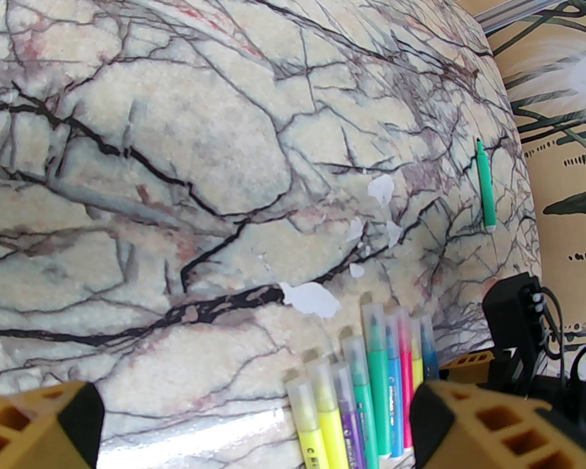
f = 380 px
> depth of the surface at column 426, row 437
3.3 in
> Work out whether the surface at column 52, row 460 or the surface at column 232, row 442 is the more distant one.
the surface at column 232, row 442
> How far is the surface at column 40, row 24 from where the picture was taken?
5.9 in
